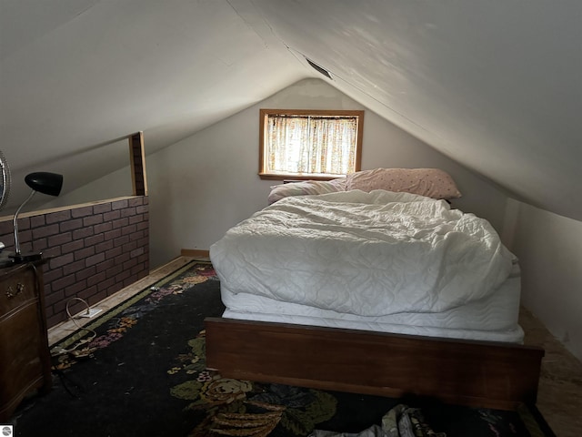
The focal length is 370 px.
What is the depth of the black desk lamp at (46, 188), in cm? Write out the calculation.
Opposite edges: (46, 171), (19, 263)
Real size ~ 40.6 cm
Size in the image = sqrt((46 - 19)**2 + (263 - 171)**2) = 96 px
Depth = focal length * real size / size in the image = 370 * 40.6 / 96 = 156.5 cm
